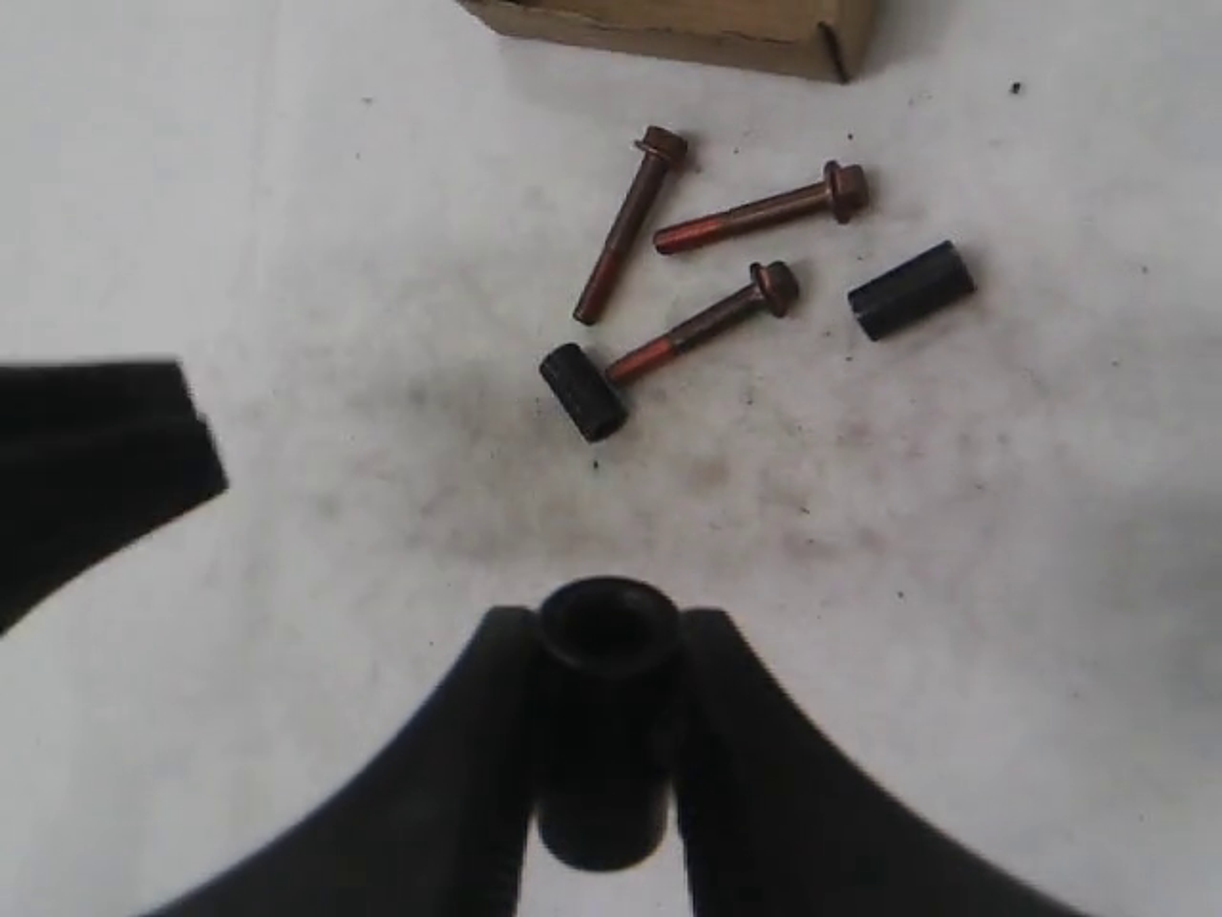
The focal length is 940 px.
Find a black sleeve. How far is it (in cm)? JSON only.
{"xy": [608, 734], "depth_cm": 10.6}
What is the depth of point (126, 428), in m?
0.213
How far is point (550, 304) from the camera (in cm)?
35.6
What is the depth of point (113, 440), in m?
0.210
